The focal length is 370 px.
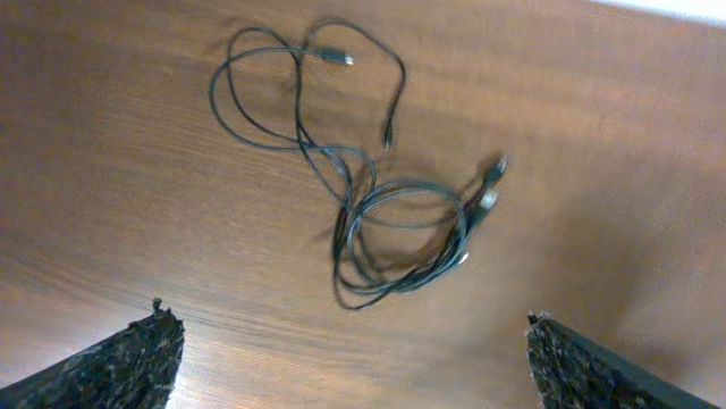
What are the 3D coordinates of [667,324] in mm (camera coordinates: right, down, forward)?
(293, 115, 351)

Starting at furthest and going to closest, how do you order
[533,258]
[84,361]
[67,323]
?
[67,323], [533,258], [84,361]

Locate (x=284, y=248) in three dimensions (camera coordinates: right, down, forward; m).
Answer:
(-0.081, 0.044, 0.376)

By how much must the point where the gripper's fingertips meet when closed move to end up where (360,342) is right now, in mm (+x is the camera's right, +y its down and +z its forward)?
(-3, 103, 272)

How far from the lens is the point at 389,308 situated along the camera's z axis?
0.367 m

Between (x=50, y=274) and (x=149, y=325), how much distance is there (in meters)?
0.423

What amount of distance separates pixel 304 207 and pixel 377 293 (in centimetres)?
11.3

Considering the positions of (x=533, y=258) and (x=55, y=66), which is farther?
(x=55, y=66)

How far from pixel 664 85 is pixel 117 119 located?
0.563 metres

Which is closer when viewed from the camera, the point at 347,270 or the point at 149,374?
the point at 149,374

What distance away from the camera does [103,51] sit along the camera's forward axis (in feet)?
1.298

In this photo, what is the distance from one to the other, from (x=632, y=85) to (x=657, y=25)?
6.5 centimetres

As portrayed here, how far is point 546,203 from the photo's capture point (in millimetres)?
362

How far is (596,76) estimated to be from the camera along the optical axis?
36.4 cm

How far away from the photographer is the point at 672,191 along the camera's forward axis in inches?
14.01

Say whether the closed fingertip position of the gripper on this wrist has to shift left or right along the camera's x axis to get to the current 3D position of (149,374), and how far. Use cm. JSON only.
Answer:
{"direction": "left", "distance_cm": 4.6}

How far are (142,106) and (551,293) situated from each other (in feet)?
1.521

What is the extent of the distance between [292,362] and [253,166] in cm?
20.4

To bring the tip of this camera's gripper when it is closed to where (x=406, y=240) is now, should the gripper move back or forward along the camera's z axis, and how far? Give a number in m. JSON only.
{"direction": "forward", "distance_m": 0.274}

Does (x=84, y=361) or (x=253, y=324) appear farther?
(x=253, y=324)

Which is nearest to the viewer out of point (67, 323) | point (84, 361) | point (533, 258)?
point (84, 361)

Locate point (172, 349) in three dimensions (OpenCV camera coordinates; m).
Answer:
(-0.047, 0.035, 0.090)

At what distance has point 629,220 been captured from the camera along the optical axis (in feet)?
1.171

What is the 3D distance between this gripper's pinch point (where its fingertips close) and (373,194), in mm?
281

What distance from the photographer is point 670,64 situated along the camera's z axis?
0.360 meters

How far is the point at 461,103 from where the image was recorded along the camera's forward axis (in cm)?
37.1

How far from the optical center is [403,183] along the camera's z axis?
1.219 feet
